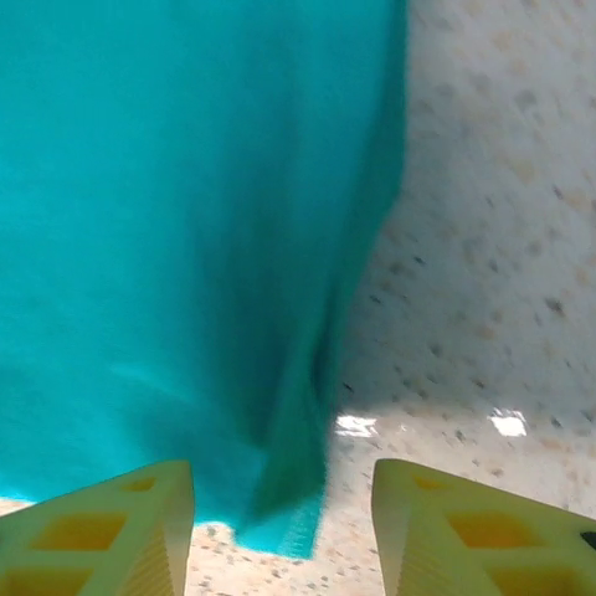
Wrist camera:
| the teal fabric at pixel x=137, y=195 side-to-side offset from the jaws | 3.4 cm left |
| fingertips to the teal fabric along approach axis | 4.5 cm |
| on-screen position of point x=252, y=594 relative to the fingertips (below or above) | below |
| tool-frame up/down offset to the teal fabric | 4.4 cm up |
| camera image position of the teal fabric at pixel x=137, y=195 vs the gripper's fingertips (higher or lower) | higher |
